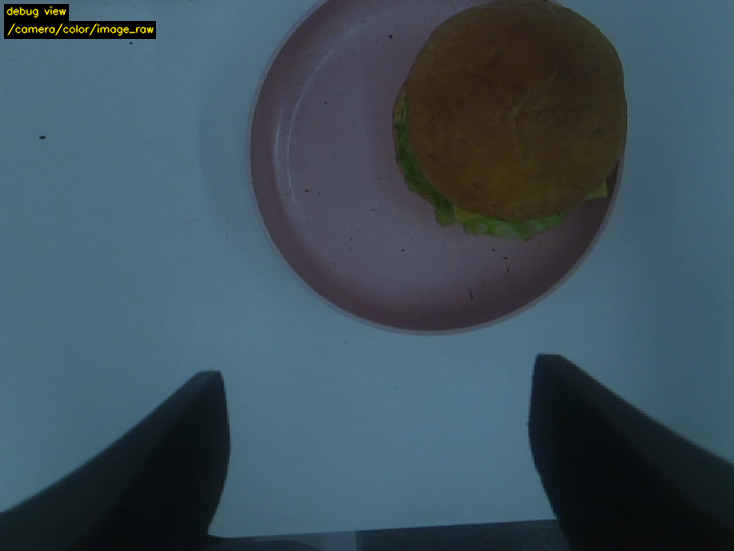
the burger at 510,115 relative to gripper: right: 6.3cm, up: 4.1cm, forward: 14.7cm
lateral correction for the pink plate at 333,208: left
